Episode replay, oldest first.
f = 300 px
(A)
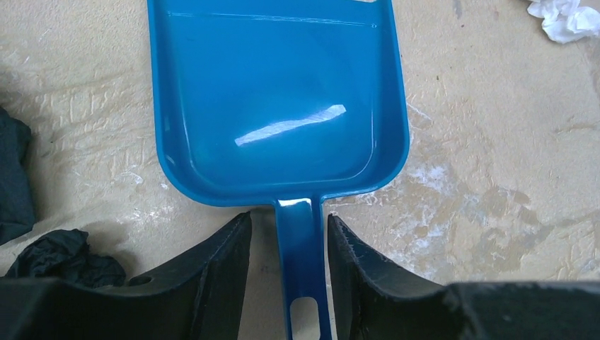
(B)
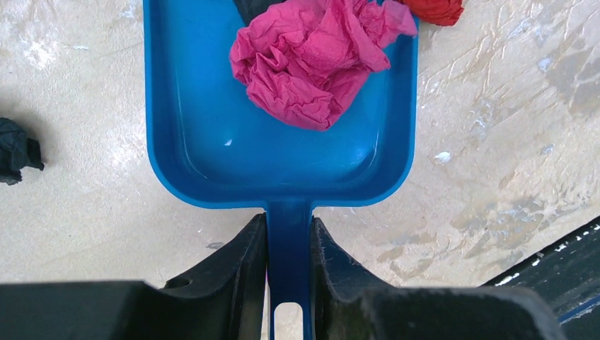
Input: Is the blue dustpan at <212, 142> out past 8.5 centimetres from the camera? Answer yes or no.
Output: yes
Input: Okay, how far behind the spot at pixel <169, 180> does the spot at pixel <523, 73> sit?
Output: Roughly 4.7 centimetres.
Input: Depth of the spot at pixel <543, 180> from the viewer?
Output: The depth is 19.8 centimetres.
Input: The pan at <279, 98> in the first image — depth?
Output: It's roughly 15.5 centimetres from the lens.
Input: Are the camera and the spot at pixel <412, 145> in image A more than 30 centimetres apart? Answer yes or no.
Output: no
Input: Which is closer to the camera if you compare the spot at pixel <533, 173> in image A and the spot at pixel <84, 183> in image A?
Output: The nearer one is the spot at pixel <84, 183> in image A.
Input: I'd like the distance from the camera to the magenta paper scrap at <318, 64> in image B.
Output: 12.1 centimetres or so.
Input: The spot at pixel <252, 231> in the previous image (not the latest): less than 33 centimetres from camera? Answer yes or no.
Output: yes
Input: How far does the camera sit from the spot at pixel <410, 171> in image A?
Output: That's 17.1 centimetres.
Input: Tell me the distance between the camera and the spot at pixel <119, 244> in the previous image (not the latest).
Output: Roughly 14.0 centimetres from the viewpoint.
